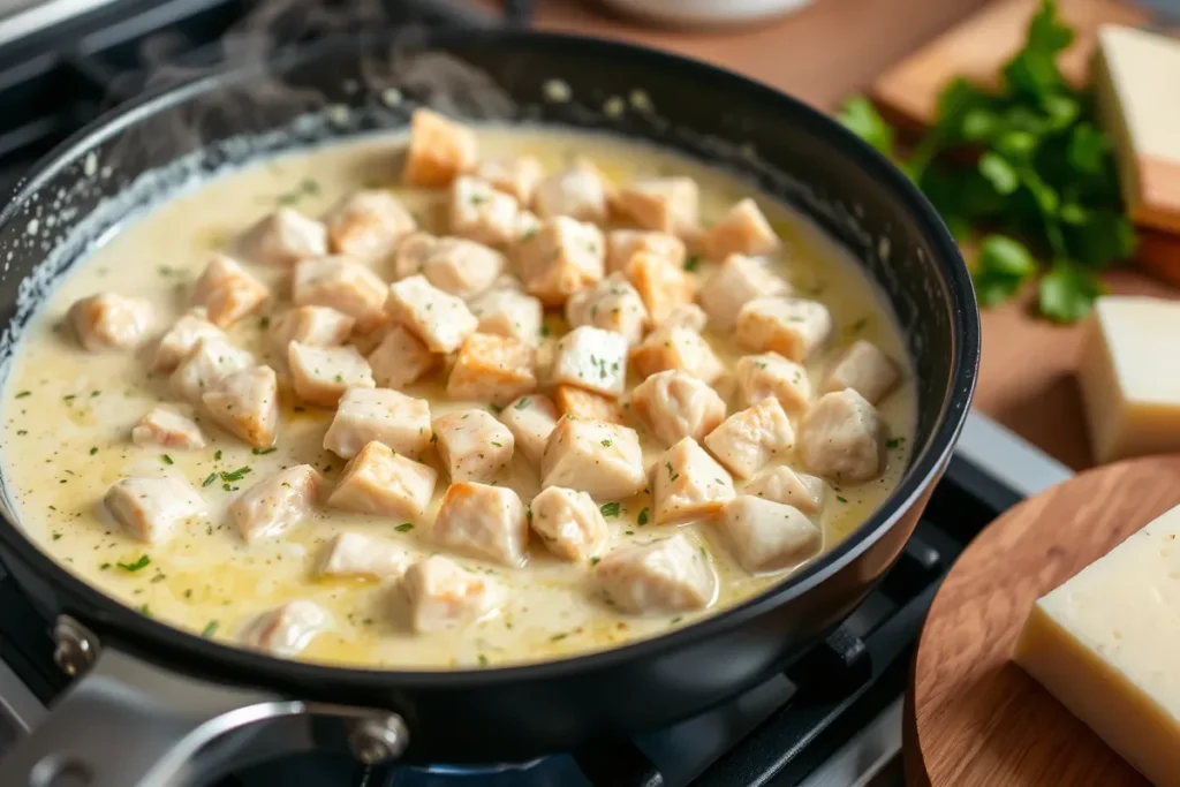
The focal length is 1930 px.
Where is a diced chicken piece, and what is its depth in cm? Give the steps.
Pixel: (658, 577)
Endpoints: (595, 577), (717, 577)
Size in the image = 717 - 595 = 122 px
Physical size ≈ 3.5 cm
Depth = focal length * physical size / size in the image = 1930 * 3.5 / 122 = 55.4 cm
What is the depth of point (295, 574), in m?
0.573
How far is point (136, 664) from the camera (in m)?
0.489
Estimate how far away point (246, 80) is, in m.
0.727
